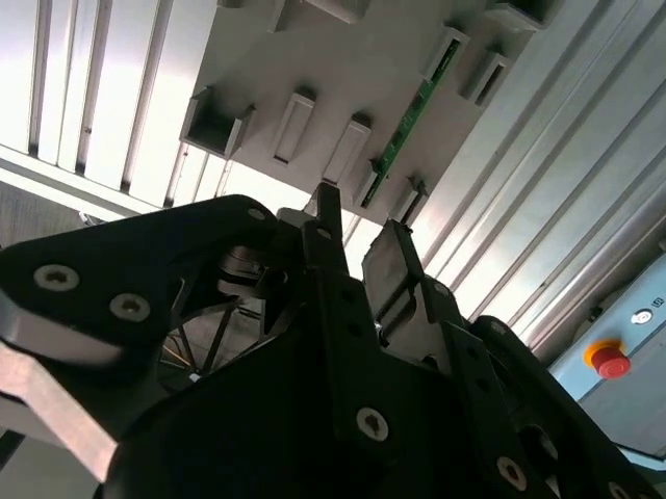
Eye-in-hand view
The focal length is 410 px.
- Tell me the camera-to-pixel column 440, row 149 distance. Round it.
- Estimated at 0.33 m.
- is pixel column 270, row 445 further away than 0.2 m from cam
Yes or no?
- No.
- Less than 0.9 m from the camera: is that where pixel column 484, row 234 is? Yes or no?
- Yes.
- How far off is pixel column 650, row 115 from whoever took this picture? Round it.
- That's 0.32 m.
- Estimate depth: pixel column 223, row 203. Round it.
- About 0.11 m.
